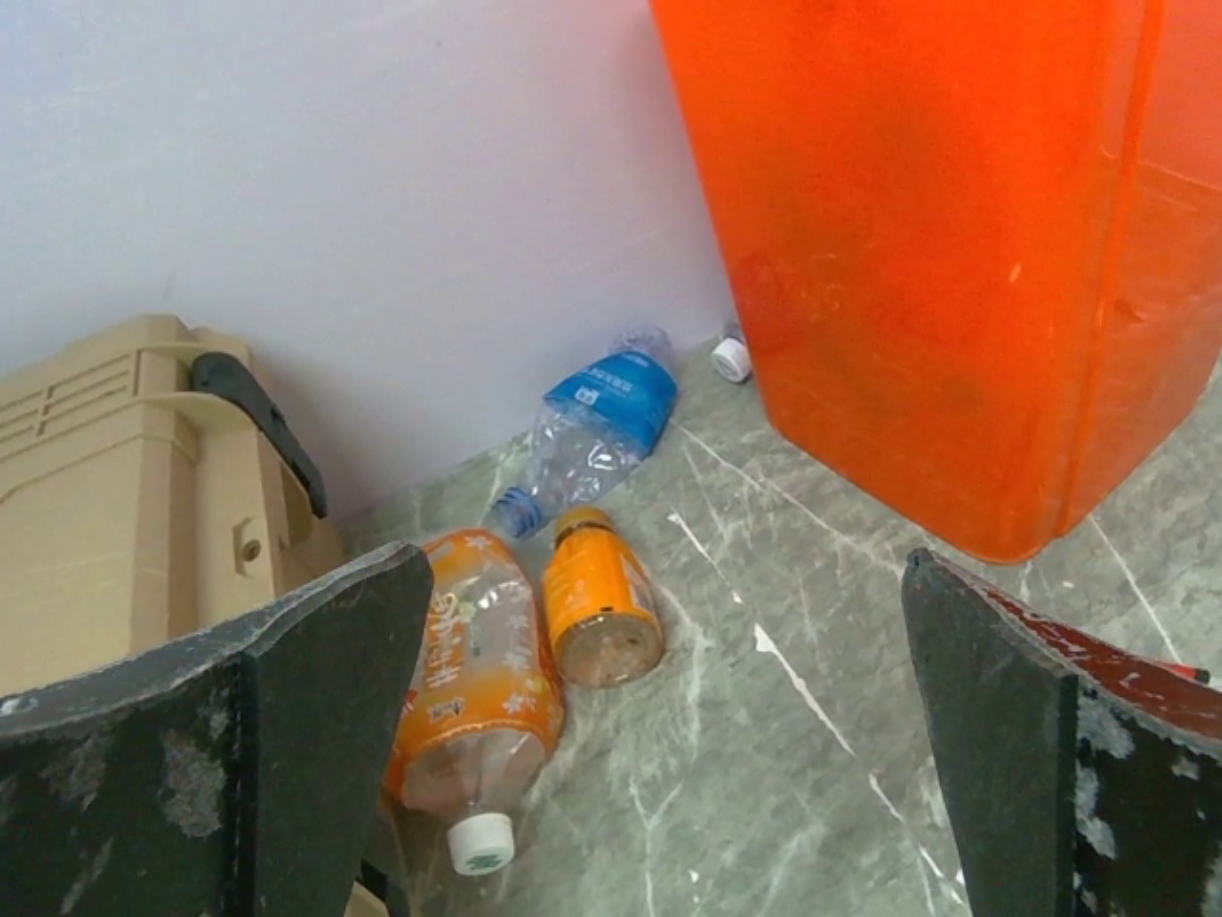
Prompt: Which way, up or down in the image, would the crushed blue-labelled bottle at (606,409) have to slide to end up at the small orange bottle at (606,635)?
[1] up
[2] down
Response: 2

Prompt: hey, in this photo is the crushed blue-labelled bottle at (606,409) on the left or right side of the bin at (993,170)?
[1] right
[2] left
Response: 2

Prompt: Is the 13 cm opening of the gripper too small for the small orange bottle at (606,635)?
[1] Yes
[2] No
Response: 2

Prompt: What horizontal direction, left or right, takes the small orange bottle at (606,635) to the bin at (993,170) in this picture?
[1] right
[2] left
Response: 1

Prompt: So to get the crushed blue-labelled bottle at (606,409) to the bin at (993,170), are we moving it closer to the camera or farther from the camera?
[1] farther
[2] closer
Response: 2

Prompt: Should the crushed blue-labelled bottle at (606,409) go down or up in the frame in order to reach the bin at (993,170)?
[1] up
[2] down
Response: 1

Prompt: In comparison to the small orange bottle at (606,635), how is the bin at (993,170) placed relative to the camera: closer or farther?
[1] closer
[2] farther
Response: 1

